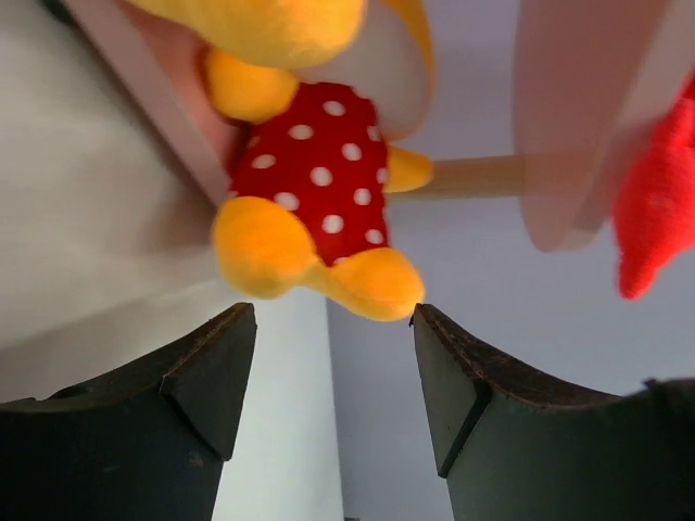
Farther one, the point at (196, 487) or the point at (64, 404)?
=> point at (196, 487)
Could you estimate how far the point at (670, 316) is from the camera in inches?
=> 17.5
Who's closer to the camera, the point at (128, 210) or the point at (190, 314)?
=> point at (128, 210)
From this vantage point, how far off is the point at (198, 253) in inches?
=> 8.3
